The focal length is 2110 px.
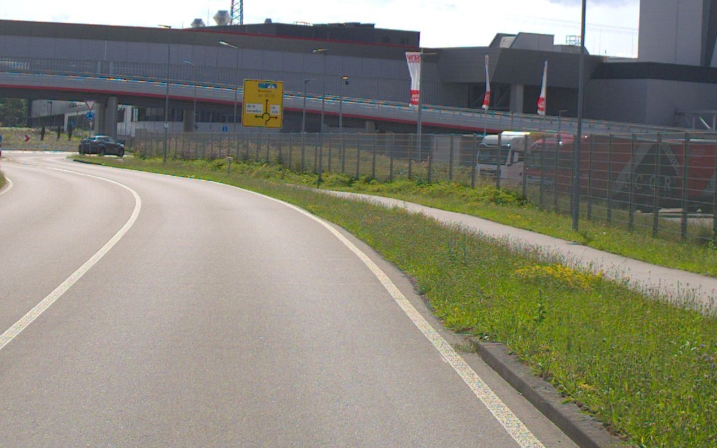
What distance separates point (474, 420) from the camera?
11.8 metres

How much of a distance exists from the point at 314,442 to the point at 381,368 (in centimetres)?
363

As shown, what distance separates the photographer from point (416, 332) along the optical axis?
1716cm

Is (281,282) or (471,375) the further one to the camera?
(281,282)

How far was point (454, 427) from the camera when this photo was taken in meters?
11.5

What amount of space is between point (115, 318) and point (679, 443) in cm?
890

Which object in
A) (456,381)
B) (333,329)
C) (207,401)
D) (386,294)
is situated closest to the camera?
(207,401)

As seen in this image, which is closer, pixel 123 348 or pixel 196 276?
pixel 123 348

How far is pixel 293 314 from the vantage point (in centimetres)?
1862

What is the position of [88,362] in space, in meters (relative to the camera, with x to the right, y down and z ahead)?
(-1.84, 0.94, 14.31)

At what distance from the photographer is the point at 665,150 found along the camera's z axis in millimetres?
41825

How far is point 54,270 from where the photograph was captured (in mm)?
23710

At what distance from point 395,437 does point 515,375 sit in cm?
303

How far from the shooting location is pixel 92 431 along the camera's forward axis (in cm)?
1093

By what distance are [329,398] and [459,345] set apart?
3.64 m

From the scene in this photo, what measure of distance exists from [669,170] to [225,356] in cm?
2734

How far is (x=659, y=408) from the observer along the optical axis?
10374 mm

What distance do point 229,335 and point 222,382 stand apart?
10.7 feet

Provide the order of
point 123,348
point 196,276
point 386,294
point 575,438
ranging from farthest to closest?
point 196,276, point 386,294, point 123,348, point 575,438

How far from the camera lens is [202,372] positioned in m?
14.0

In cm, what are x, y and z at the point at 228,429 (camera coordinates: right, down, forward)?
(-69, 108, 1114)

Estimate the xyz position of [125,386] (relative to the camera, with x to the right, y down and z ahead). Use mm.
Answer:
(-1444, 997, 13003)

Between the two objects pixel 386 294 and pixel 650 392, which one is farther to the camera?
pixel 386 294
